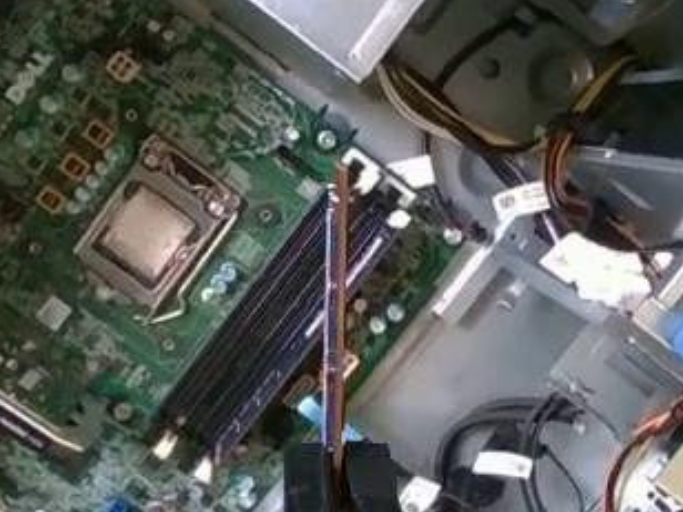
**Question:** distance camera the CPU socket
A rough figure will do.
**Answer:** 39 centimeters.

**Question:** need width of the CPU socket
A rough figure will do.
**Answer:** 5 centimeters.

